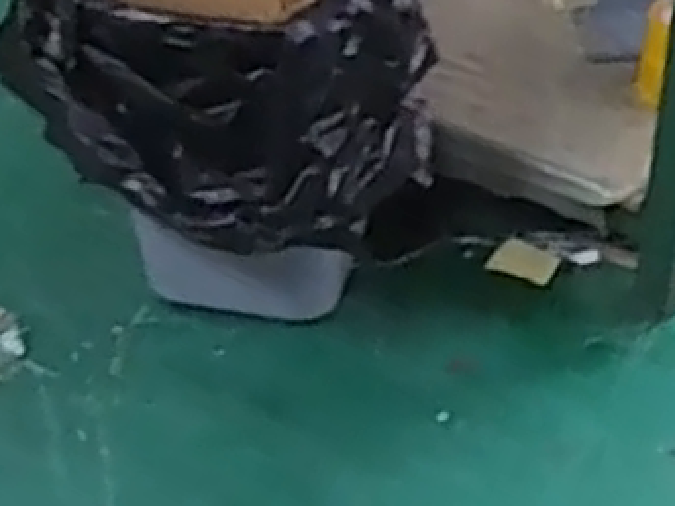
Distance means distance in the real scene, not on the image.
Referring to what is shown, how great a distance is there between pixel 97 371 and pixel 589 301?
52.5 cm

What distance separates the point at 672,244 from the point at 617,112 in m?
0.160

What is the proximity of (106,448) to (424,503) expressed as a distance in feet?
1.047

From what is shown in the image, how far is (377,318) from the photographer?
4.623 ft

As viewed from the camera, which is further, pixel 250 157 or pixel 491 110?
pixel 491 110

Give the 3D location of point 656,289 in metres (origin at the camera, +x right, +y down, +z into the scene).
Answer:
(0.337, 0.038, 1.393)

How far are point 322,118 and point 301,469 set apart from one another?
1.153ft

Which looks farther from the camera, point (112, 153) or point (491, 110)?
point (491, 110)

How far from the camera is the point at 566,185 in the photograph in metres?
1.368

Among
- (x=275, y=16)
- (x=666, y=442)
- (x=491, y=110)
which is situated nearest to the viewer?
(x=275, y=16)

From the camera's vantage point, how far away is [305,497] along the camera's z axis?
1.259 metres

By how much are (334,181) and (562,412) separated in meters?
0.340

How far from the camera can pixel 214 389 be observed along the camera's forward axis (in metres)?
1.353

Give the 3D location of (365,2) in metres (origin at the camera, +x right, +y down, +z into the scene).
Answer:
(0.026, -0.225, 1.182)

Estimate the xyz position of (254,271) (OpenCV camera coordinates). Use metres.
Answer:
(-0.082, 0.018, 1.313)

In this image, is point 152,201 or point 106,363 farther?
point 106,363

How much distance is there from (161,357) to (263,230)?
249 millimetres

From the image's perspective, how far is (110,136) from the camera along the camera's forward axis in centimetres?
123.1

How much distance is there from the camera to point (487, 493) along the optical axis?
124.1 cm

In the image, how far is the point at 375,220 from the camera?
1.457 metres

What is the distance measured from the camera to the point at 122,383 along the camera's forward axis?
4.468 ft

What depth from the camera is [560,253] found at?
1.475 meters

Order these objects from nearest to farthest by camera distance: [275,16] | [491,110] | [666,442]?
[275,16], [666,442], [491,110]
